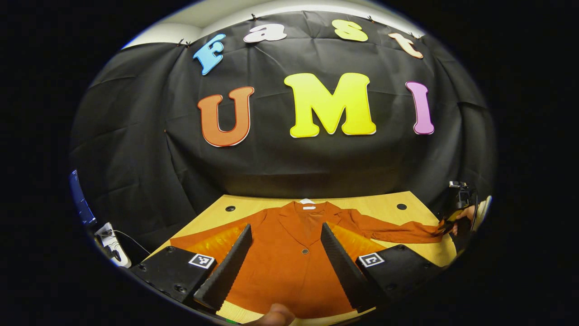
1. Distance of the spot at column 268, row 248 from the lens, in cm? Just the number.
37.6
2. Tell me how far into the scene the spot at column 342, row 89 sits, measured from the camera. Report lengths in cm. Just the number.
42.2
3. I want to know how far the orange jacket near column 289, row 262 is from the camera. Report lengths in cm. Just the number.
30.5
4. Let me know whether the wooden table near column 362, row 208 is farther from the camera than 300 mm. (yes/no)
Yes.
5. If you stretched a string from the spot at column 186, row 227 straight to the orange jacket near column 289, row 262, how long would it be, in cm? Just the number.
47.6
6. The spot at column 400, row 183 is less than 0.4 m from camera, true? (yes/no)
No.
